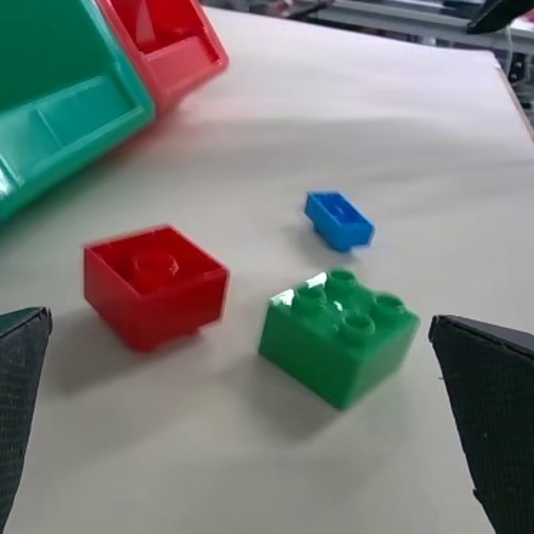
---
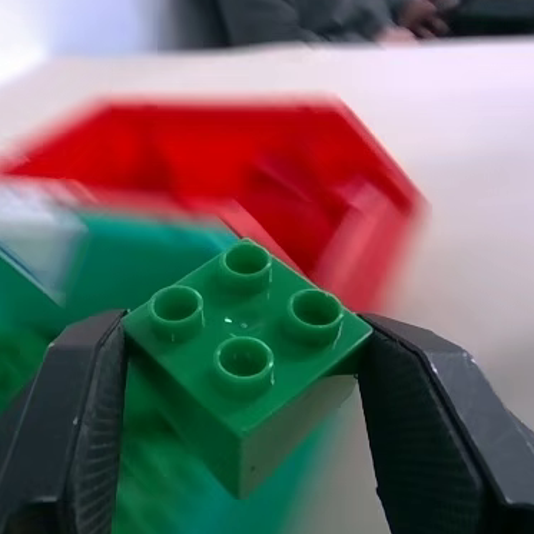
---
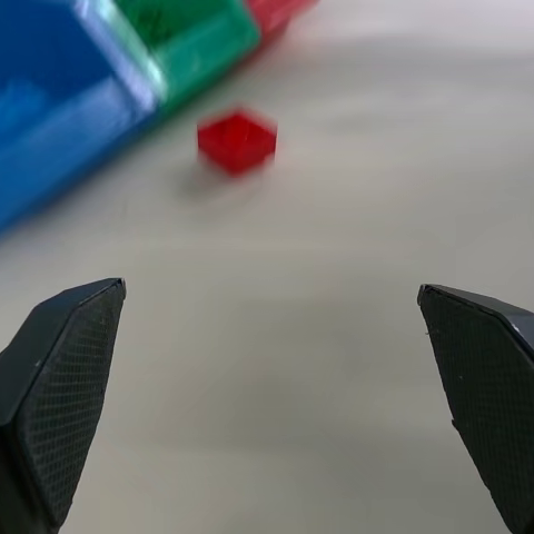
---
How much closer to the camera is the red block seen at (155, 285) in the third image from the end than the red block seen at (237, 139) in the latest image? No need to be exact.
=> 78 millimeters
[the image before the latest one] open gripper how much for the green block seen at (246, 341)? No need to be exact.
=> 35 millimeters
